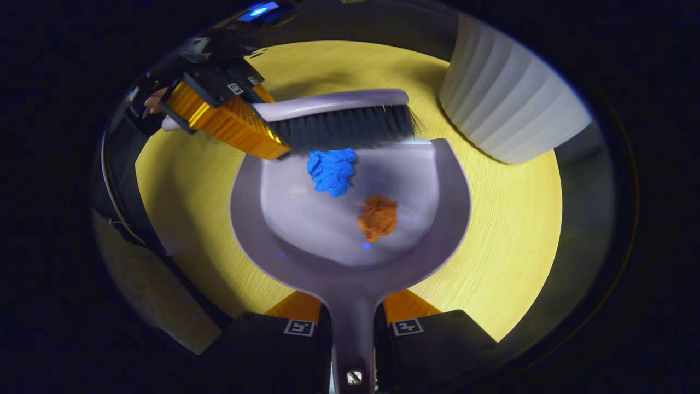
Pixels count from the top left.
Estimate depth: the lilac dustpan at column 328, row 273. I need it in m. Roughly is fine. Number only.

0.13

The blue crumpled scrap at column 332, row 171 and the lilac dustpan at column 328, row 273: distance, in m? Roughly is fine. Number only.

0.11

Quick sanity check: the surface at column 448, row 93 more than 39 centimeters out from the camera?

nope

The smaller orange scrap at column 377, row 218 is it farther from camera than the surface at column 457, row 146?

nope

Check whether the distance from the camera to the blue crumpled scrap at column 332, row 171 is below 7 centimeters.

nope

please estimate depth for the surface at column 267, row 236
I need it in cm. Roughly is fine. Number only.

14

